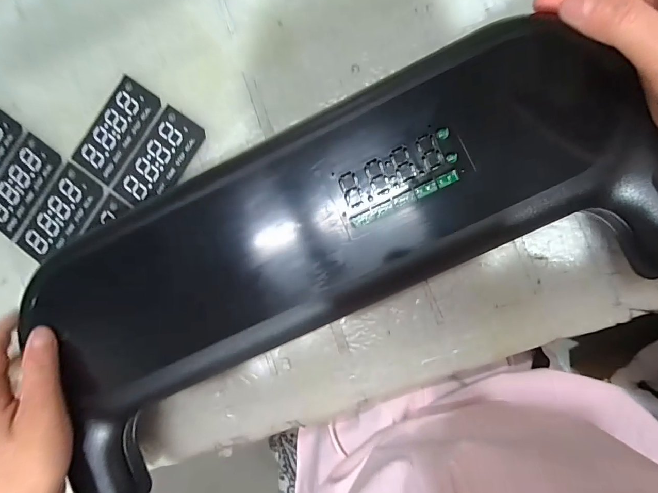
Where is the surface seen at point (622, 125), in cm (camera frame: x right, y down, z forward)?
(18.1, -7.5, 20.6)

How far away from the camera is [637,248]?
220 millimetres

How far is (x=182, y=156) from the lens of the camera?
0.322 metres

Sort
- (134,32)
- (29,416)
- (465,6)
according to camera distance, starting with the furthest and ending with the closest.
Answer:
1. (134,32)
2. (465,6)
3. (29,416)

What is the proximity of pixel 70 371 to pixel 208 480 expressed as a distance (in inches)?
55.61

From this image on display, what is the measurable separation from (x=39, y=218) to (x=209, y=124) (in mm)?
182

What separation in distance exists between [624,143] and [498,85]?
0.320ft

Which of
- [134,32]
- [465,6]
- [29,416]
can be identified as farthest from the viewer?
[134,32]

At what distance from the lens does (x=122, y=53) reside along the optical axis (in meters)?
0.340

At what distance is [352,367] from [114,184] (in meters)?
0.264

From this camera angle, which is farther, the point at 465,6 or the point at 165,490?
the point at 165,490

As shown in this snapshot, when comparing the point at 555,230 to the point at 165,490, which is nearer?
the point at 555,230

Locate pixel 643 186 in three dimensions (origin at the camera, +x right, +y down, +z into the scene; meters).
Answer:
(0.197, -0.037, 0.210)

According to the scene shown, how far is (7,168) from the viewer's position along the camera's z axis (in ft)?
1.180

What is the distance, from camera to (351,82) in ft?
0.965

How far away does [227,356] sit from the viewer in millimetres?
259

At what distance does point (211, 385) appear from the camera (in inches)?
12.38

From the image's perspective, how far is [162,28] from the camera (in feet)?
1.093

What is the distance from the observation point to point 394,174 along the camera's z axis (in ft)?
0.779

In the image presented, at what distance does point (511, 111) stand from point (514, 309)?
0.504 feet

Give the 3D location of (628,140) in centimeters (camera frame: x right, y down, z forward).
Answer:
(18.6, -6.6, 20.8)

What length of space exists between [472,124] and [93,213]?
0.341 meters

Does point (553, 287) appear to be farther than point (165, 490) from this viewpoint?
No
